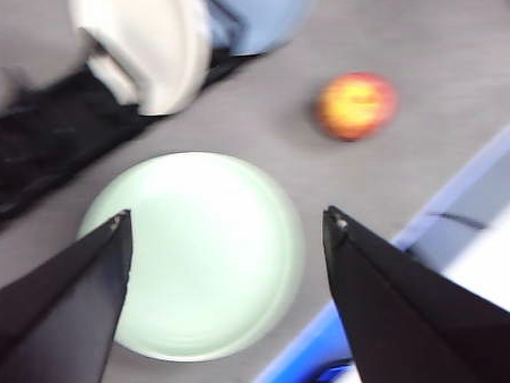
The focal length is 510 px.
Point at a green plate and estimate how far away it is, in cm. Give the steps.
Position in the image: (216, 265)
Edge pixels: (164, 157), (232, 353)
Apparent span = sqrt((232 - 164)^2 + (353 - 157)^2) = 207 px
Real span: about 19.9 cm
Distance = focal length * real span / apparent span = 510 * 19.9 / 207 = 49.0 cm
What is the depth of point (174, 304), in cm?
47.5
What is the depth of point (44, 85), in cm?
61.0
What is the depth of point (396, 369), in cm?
9.3
